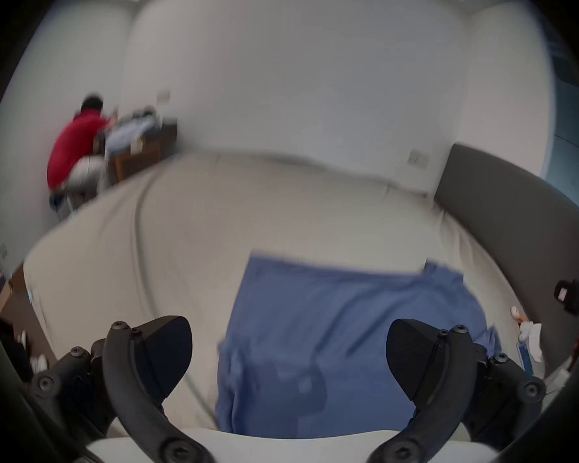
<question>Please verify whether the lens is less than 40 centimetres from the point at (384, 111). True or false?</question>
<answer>False</answer>
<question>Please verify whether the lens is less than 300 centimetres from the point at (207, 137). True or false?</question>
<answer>True</answer>
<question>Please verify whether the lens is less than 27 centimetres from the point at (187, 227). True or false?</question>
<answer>False</answer>
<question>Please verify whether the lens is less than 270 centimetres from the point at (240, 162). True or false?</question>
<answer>True</answer>
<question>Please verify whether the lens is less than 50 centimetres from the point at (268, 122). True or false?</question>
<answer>False</answer>
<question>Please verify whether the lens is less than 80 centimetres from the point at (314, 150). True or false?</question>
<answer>False</answer>
